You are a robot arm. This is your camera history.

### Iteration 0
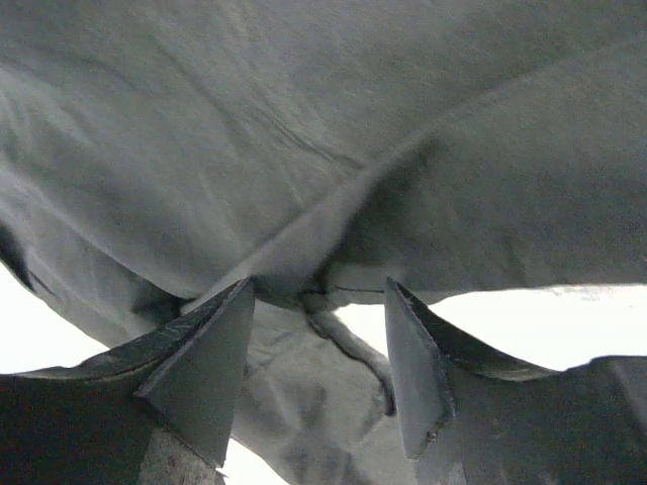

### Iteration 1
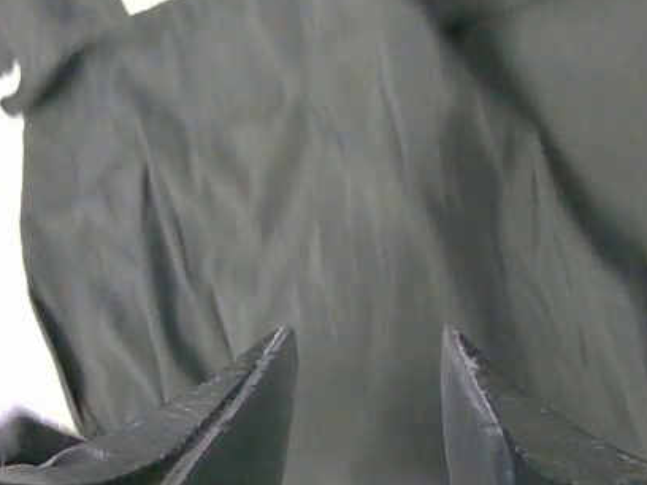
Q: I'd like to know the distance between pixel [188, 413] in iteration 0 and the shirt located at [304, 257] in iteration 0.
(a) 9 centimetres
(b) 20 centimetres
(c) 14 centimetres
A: a
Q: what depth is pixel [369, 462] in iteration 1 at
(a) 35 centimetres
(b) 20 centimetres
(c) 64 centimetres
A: a

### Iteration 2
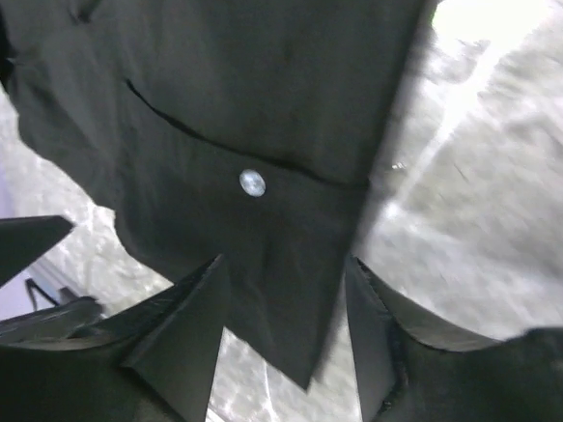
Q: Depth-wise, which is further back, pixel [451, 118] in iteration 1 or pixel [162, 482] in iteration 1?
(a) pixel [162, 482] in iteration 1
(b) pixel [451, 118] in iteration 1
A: b
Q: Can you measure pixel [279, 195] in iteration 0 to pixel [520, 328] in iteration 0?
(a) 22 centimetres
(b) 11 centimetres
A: b
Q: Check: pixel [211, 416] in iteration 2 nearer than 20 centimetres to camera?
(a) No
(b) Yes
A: a
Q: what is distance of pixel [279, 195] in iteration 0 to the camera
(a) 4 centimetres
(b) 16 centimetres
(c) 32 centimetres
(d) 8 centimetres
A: b
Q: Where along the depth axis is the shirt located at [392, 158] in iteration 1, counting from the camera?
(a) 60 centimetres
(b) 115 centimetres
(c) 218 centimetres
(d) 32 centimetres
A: d
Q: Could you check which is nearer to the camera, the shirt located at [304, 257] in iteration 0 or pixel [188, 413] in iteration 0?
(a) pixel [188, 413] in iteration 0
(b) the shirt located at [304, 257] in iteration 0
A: a
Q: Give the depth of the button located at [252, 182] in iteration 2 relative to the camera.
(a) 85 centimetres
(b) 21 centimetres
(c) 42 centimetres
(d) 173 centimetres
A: b
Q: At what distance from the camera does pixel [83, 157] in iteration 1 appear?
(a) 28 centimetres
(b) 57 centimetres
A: b
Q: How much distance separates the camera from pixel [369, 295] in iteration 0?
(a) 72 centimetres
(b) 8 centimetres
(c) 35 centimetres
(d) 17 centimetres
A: d
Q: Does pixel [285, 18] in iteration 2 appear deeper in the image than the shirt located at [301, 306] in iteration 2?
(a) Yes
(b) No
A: b
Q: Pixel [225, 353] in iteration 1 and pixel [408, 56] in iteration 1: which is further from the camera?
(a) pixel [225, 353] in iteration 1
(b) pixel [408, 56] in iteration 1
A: a
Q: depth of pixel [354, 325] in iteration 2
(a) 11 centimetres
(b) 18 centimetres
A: a
